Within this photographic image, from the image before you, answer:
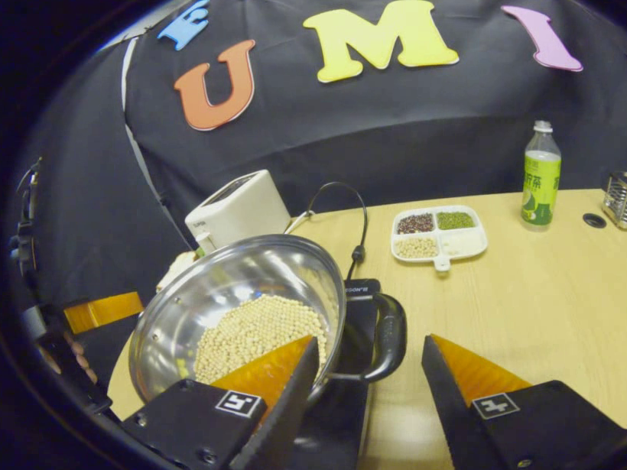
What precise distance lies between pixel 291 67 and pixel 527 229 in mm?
703

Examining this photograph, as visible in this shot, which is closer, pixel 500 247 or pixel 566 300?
pixel 566 300

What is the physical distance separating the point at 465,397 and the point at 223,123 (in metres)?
0.81

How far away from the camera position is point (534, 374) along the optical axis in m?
0.13

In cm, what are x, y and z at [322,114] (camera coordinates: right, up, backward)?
(0.5, 35.5, -57.1)

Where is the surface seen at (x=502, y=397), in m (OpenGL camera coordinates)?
(0.062, -0.067, -0.049)

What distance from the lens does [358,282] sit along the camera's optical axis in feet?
0.93

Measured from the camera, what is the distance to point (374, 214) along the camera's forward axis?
1.707 ft

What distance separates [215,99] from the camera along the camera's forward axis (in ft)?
1.97

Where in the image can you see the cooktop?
(334, 423)

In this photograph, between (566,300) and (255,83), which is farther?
(255,83)

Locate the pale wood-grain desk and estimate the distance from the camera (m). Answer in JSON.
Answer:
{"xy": [569, 301], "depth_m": 0.167}

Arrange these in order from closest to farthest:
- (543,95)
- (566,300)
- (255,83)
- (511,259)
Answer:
1. (566,300)
2. (511,259)
3. (543,95)
4. (255,83)

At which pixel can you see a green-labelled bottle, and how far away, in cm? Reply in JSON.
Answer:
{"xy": [542, 174], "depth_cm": 23.6}

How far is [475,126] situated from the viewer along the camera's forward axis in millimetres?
449

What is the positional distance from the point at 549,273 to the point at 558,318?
8.9 cm

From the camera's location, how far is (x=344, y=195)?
67.7 cm

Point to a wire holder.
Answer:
[626, 202]

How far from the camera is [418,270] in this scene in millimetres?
336

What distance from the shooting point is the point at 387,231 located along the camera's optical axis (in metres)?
0.45

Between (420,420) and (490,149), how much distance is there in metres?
0.65
